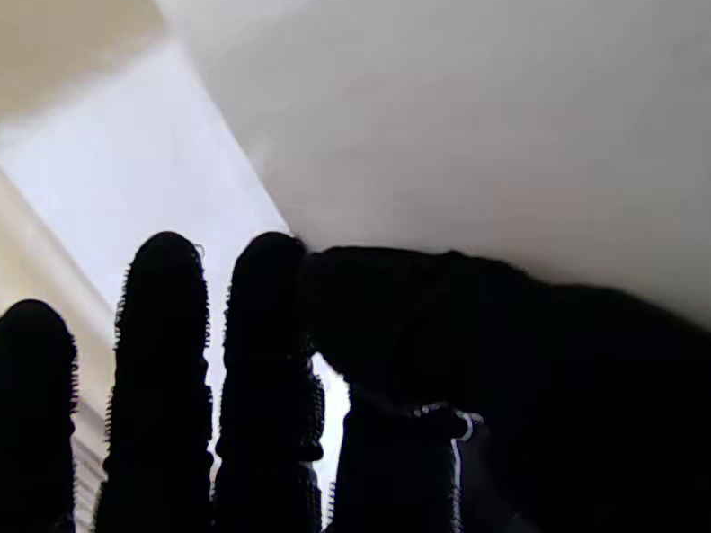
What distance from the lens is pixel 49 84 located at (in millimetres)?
364

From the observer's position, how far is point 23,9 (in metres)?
0.346

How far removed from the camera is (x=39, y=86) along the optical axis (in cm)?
36.1

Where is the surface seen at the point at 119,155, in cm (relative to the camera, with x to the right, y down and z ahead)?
(-20.2, -9.6, 40.0)

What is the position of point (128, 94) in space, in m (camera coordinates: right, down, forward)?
(-0.188, -0.143, 0.389)

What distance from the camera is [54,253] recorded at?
398 millimetres

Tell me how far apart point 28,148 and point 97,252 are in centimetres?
10.1

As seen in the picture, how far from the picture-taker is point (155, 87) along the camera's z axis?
39.5 centimetres

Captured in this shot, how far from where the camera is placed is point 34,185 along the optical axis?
0.376 m

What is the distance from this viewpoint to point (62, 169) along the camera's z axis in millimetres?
383

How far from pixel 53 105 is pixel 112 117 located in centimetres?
4.6

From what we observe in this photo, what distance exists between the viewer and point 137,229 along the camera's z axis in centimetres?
42.5

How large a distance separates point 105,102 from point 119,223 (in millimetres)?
103

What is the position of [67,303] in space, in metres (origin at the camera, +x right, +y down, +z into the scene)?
(-0.265, 0.034, 0.419)

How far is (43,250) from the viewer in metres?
0.393
